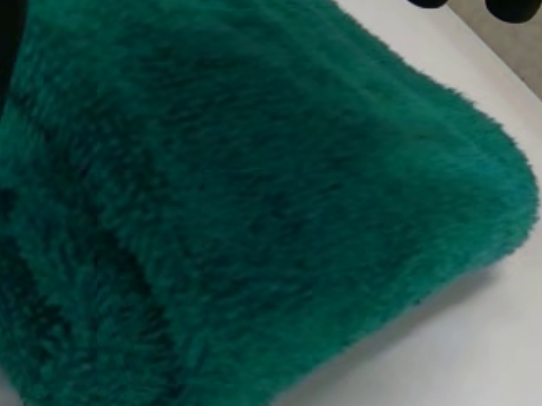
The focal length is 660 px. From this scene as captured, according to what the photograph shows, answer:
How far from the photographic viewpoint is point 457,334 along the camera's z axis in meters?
0.224

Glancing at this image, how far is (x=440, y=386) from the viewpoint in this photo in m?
0.198

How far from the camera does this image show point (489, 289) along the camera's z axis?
0.263 metres

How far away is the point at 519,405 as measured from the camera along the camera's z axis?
0.213m

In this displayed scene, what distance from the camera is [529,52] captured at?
0.736 meters

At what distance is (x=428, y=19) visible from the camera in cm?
66.7
